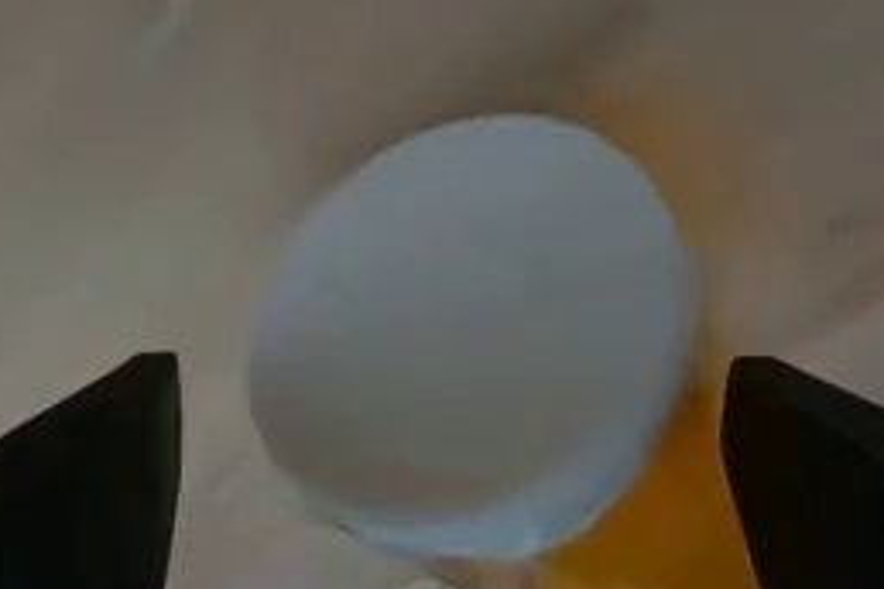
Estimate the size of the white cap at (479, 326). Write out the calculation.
Actual size: about 4.5 cm
Endpoints: (373, 538), (579, 127)
Apparent size = sqrt((579 - 373)^2 + (538 - 127)^2) = 460 px
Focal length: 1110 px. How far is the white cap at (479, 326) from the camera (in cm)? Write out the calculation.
Depth = focal length * actual size / apparent size = 1110 * 4.5 / 460 = 10.9 cm
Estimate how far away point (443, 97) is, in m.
0.12
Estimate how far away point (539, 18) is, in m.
0.11
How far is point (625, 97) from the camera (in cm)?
12.2
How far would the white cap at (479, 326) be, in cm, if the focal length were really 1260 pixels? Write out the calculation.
Depth = focal length * actual size / apparent size = 1260 * 4.5 / 460 = 12.3 cm
